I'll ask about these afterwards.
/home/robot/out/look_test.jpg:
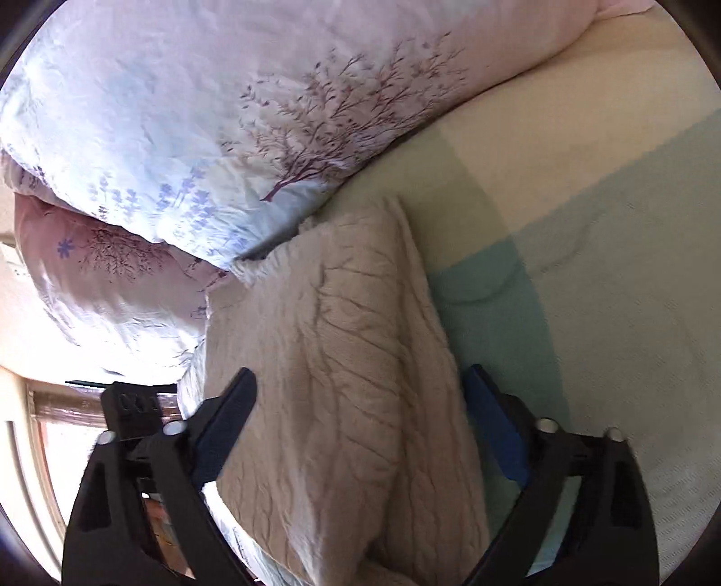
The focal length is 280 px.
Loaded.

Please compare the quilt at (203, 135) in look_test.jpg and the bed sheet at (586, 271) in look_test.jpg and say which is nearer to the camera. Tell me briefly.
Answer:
The closer one is the bed sheet.
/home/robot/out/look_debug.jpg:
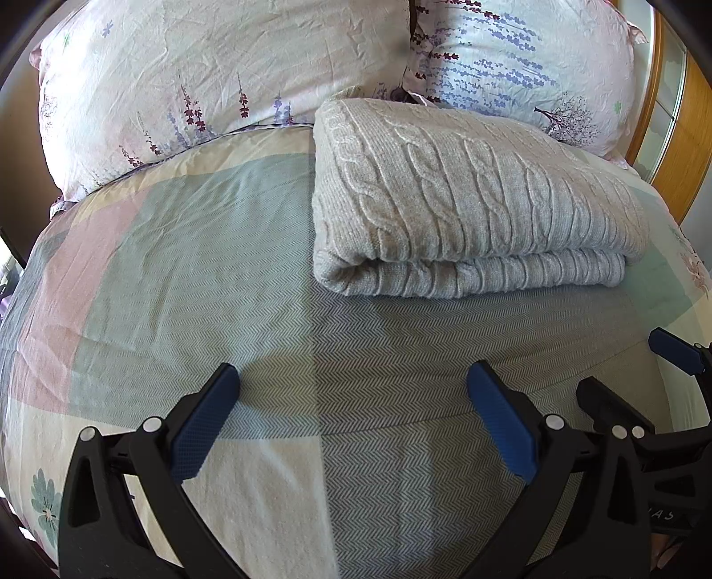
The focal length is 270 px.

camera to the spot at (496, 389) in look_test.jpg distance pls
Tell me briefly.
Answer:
Approximately 9.0cm.
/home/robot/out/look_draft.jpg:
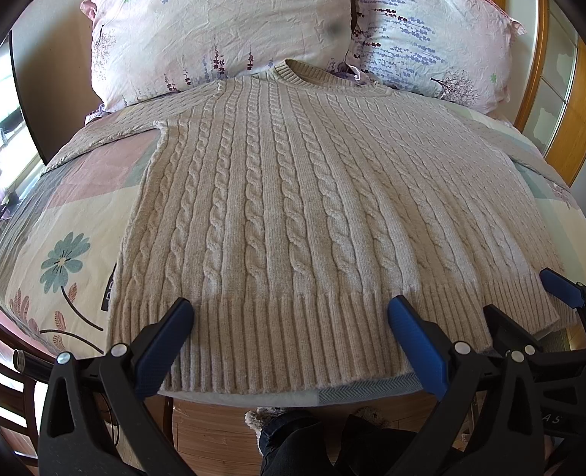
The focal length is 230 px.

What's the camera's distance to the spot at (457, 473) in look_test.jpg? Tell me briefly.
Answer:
9.0cm, roughly.
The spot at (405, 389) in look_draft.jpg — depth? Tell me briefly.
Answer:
The camera is 9.2cm from the spot at (405, 389) in look_draft.jpg.
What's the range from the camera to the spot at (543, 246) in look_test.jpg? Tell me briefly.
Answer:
It's 8.7cm away.
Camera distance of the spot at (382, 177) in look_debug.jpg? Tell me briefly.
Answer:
Roughly 10.8cm.
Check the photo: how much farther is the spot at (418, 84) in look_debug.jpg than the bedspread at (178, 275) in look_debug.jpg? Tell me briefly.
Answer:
Something like 12.6cm.
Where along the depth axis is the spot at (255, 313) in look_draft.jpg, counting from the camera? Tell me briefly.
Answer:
Looks like 10.6cm.
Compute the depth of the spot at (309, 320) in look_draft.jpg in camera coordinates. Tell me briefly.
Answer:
It's about 10.5cm away.
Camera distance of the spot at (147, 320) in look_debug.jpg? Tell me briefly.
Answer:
Looks like 12.6cm.
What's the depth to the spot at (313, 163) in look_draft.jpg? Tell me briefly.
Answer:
I'd estimate 18.0cm.
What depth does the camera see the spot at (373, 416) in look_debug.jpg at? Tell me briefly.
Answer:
Approximately 10.1cm.
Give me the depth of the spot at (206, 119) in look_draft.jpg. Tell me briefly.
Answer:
Roughly 23.7cm from the viewpoint.
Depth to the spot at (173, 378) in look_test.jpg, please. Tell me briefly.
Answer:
I'd say 37.1cm.
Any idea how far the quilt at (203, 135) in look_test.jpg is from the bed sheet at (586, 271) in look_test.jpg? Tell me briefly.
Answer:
roughly 16.6cm
